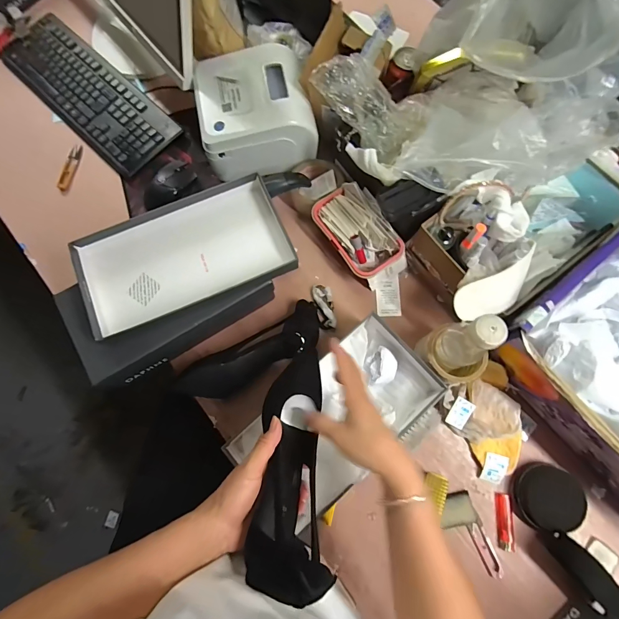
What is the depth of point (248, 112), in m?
0.579
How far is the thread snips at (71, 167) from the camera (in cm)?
70.4
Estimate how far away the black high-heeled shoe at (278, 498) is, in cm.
39.7
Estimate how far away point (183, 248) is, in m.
0.530
